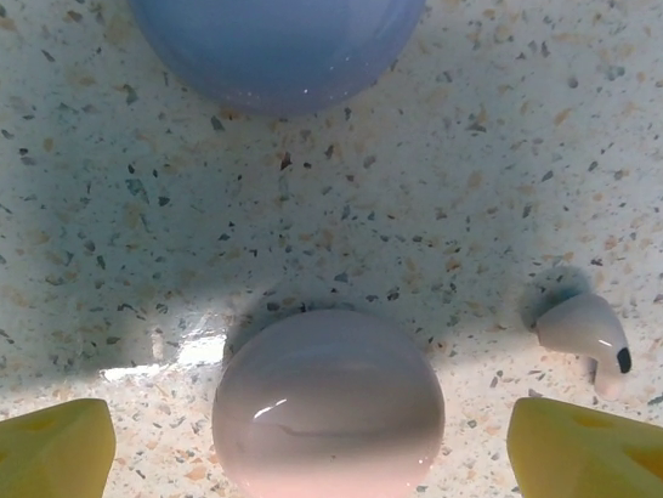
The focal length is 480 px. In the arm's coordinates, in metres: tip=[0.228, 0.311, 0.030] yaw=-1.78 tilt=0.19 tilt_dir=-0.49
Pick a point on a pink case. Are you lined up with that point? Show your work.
Pink case: pixel (328, 411)
Where the gripper would land: (309, 414)
Error right in the picture ≈ 0.004 m
Error up in the picture ≈ 0.001 m
Picture right, in the arm's axes = (cos(yaw), sin(yaw)) = (cos(-1.78), sin(-1.78)) = (-0.208, -0.978)
Picture up, in the arm's axes = (-sin(yaw), cos(yaw)) = (0.978, -0.208)
Move = error right * picture right + error up * picture up = 0.004 * (-0.208, -0.978) + 0.001 * (0.978, -0.208) = (0.000, -0.004) m
Target = tip + move = (0.228, 0.311) + (0.000, -0.004) = (0.228, 0.307) m
Length of the move = sqrt(0.000^2 + (-0.004)^2) = 0.004 m
Lined up (within 0.02 m)? 0.004 < 0.02, so yes
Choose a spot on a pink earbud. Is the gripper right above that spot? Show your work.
Pink earbud: pixel (583, 332)
Where the gripper would land: (309, 414)
Error right in the picture ≈ 0.059 m
Error up in the picture ≈ 0.014 m
Picture right, in the arm's axes = (cos(yaw), sin(yaw)) = (cos(-1.78), sin(-1.78)) = (-0.208, -0.978)
Picture up, in the arm's axes = (-sin(yaw), cos(yaw)) = (0.978, -0.208)
Move = error right * picture right + error up * picture up = 0.059 * (-0.208, -0.978) + 0.014 * (0.978, -0.208) = (0.001, -0.061) m
Target = tip + move = (0.228, 0.311) + (0.001, -0.061) = (0.229, 0.250) m
Length of the move = sqrt(0.001^2 + (-0.061)^2) = 0.061 m
Lined up (within 0.02 m)? 0.061 >= 0.02, so no
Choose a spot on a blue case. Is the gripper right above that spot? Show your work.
Blue case: pixel (277, 12)
Where the gripper would land: (309, 414)
Error right in the picture ≈ -0.004 m
Error up in the picture ≈ 0.073 m
Picture right, in the arm's axes = (cos(yaw), sin(yaw)) = (cos(-1.78), sin(-1.78)) = (-0.208, -0.978)
Picture up, in the arm's axes = (-sin(yaw), cos(yaw)) = (0.978, -0.208)
Move = error right * picture right + error up * picture up = -0.004 * (-0.208, -0.978) + 0.073 * (0.978, -0.208) = (0.072, -0.011) m
Target = tip + move = (0.228, 0.311) + (0.072, -0.011) = (0.300, 0.300) m
Length of the move = sqrt(0.072^2 + (-0.011)^2) = 0.073 m
Lined up (within 0.02 m)? 0.073 >= 0.02, so no
